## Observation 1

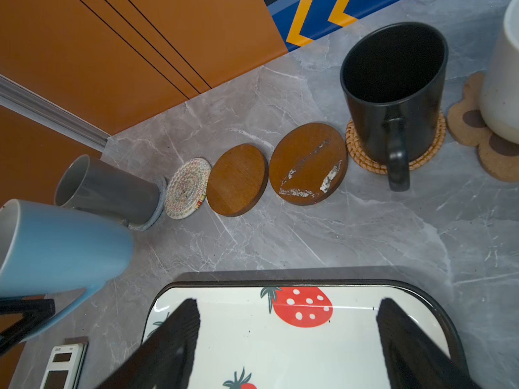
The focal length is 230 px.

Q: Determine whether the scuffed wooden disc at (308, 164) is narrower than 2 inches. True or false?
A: false
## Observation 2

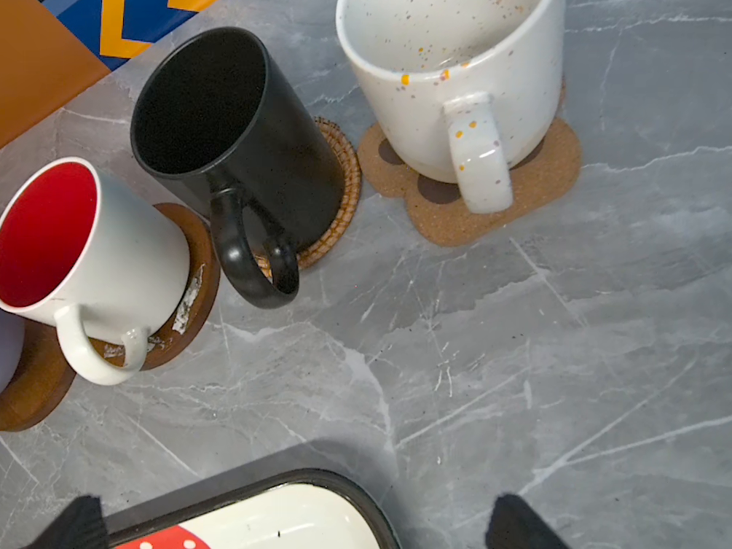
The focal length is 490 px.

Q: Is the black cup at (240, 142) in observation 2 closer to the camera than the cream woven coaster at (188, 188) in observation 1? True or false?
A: true
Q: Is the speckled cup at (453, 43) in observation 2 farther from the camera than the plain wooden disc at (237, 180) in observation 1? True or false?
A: false
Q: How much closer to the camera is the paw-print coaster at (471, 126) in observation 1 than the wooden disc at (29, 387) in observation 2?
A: 4.5 inches
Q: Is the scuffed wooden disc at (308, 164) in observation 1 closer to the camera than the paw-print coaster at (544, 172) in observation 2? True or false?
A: false
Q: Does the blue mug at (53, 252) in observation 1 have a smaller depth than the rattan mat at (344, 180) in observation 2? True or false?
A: true
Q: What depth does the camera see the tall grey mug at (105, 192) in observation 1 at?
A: 13.3 inches
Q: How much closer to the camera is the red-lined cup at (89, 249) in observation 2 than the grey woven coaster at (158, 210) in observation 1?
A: 6.3 inches
